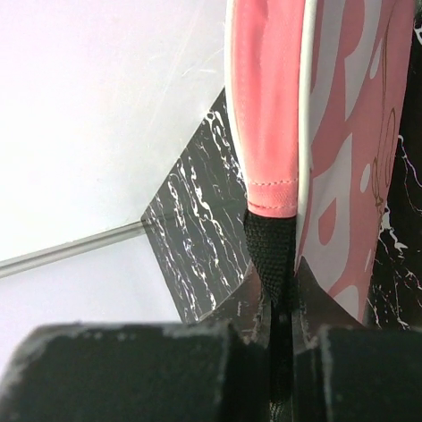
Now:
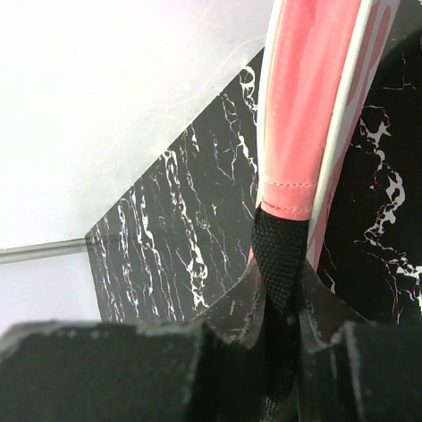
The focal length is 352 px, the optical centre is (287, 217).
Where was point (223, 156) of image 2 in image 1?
hidden
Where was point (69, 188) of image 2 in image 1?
[118, 170]
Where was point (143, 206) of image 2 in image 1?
[194, 177]
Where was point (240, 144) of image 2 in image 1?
hidden
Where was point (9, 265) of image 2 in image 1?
[79, 257]
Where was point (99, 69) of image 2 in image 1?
[128, 22]
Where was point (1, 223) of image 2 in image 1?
[63, 216]
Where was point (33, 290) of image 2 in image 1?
[105, 276]
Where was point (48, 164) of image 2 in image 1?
[94, 147]
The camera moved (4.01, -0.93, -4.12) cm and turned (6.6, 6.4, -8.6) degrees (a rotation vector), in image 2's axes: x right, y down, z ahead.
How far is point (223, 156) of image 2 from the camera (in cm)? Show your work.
In image 1: hidden, so can't triangulate
Depth by eye ≈ 45.2 cm
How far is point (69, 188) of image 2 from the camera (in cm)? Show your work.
In image 1: (118, 170)
Lens distortion: small
Corrected for the turn = (118, 170) rotated by (-6.6, -6.4, 8.6) degrees = (76, 180)
Disparity in y = 180 - 188 = -8 px, too small to triangulate
Depth by eye ≈ 59.2 cm
